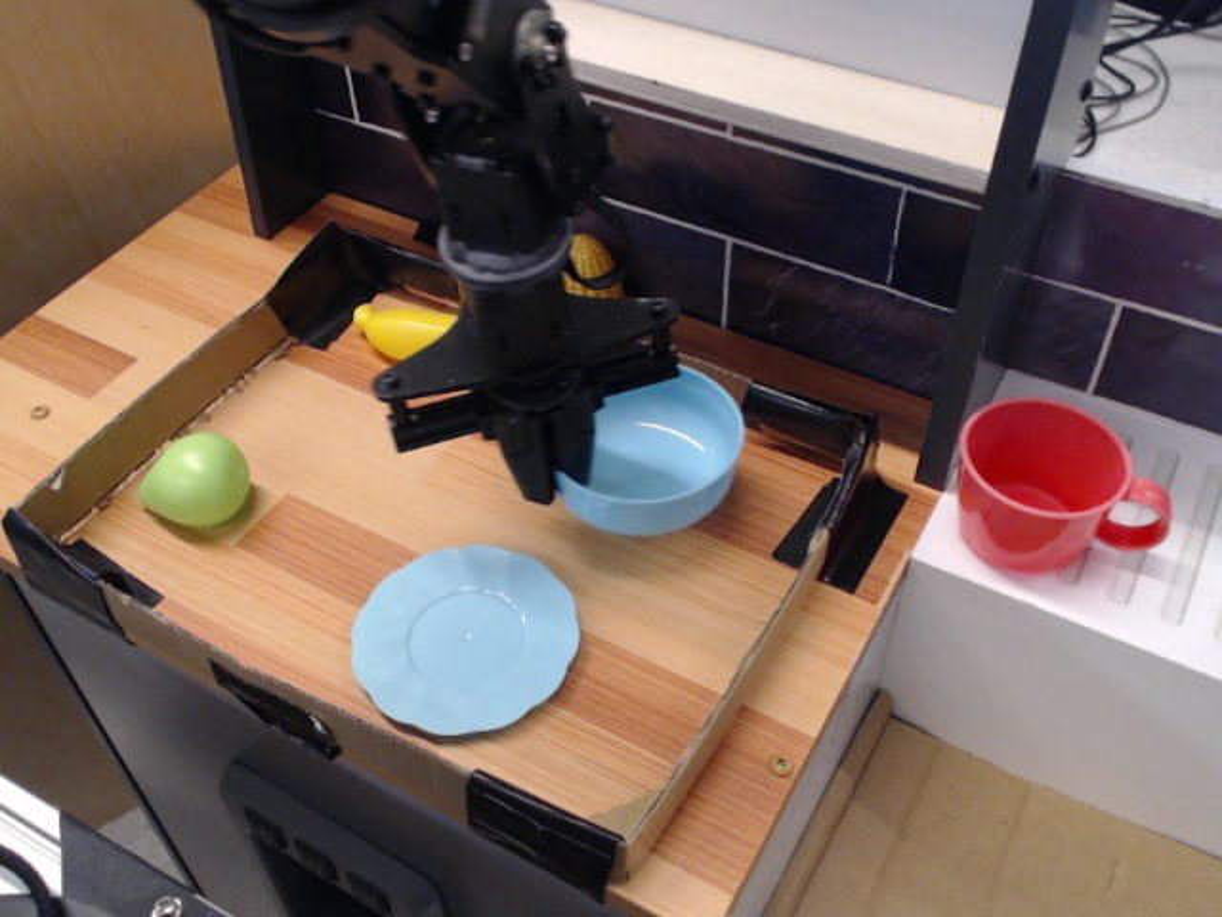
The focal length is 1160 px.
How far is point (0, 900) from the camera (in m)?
0.256
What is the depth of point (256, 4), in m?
0.221
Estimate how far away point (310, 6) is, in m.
0.219
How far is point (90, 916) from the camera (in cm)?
25.4
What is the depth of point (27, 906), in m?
0.255
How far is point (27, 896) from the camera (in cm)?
25.7
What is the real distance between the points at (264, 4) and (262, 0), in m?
0.001
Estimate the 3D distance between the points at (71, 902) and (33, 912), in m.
0.008
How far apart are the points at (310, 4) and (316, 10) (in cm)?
0.3
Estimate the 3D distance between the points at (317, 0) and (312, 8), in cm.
0.3
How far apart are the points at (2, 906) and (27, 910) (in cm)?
0.6
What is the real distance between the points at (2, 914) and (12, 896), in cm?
0.4
